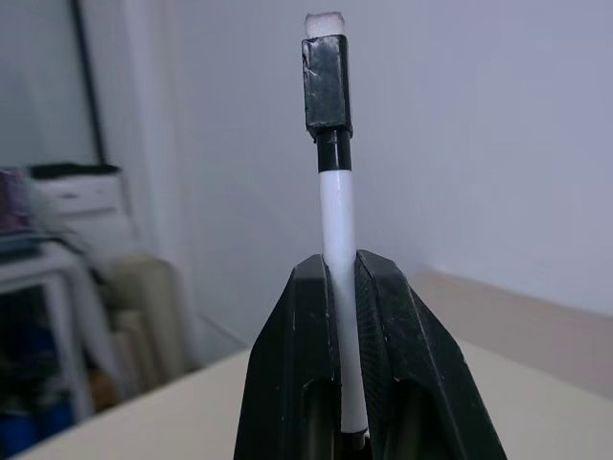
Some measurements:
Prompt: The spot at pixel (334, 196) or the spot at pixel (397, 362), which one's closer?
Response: spot at pixel (397, 362)

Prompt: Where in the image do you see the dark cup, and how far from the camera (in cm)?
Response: not in view

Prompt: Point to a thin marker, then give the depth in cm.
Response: (337, 249), 10 cm

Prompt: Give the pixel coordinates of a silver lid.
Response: no silver lid in this image

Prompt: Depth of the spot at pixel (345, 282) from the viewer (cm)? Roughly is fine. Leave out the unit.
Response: 9

